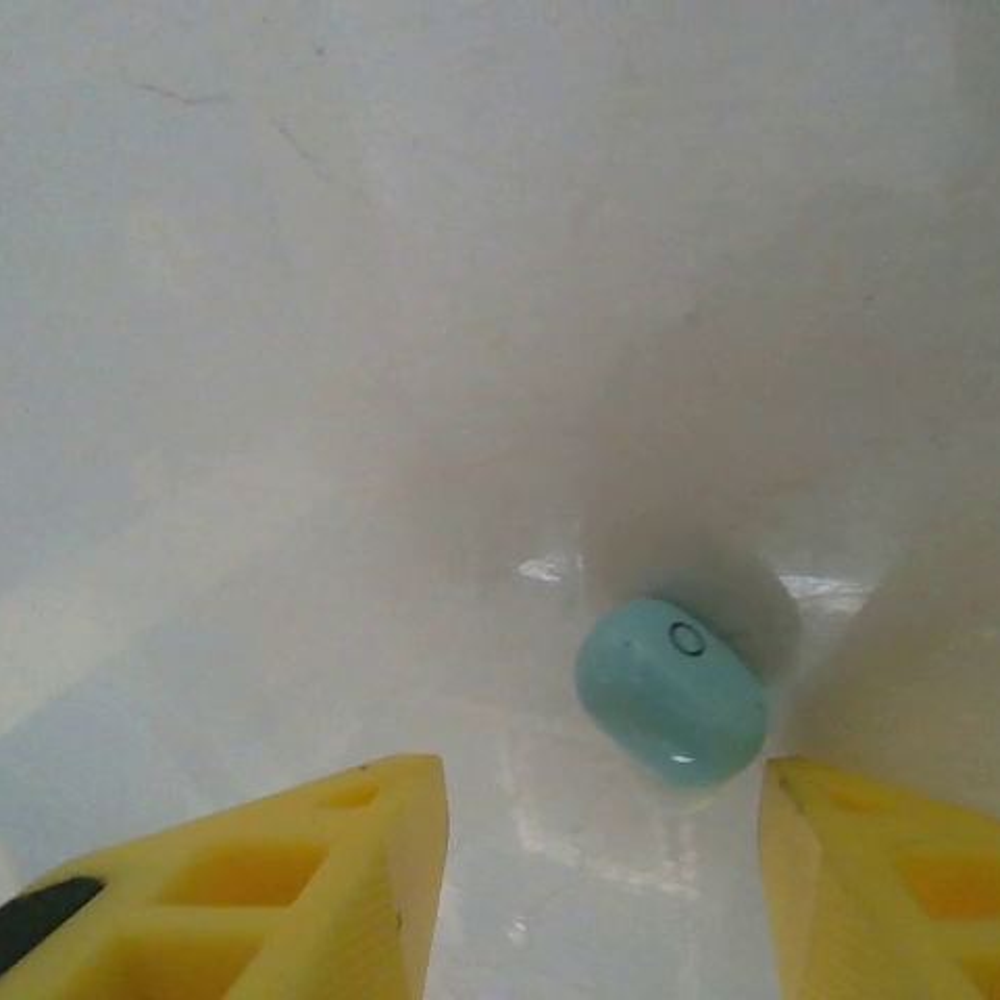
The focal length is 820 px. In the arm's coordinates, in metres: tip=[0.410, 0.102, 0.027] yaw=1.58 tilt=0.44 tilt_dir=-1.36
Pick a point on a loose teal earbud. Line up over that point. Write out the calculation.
Loose teal earbud: pixel (673, 692)
Where the gripper would land: (640, 726)
Error right in the picture ≈ 0.008 m
Error up in the picture ≈ 0.020 m
Picture right, in the arm's axes = (cos(yaw), sin(yaw)) = (cos(1.58), sin(1.58)) = (-0.009, 1.000)
Picture up, in the arm's axes = (-sin(yaw), cos(yaw)) = (-1.000, -0.009)
Move = error right * picture right + error up * picture up = 0.008 * (-0.009, 1.000) + 0.020 * (-1.000, -0.009) = (-0.020, 0.008) m
Target = tip + move = (0.410, 0.102) + (-0.020, 0.008) = (0.390, 0.110) m
Distance to move = sqrt((-0.020)^2 + 0.008^2) = 0.022 m
Lined up already (within 0.02 m)? 0.022 >= 0.02, so no
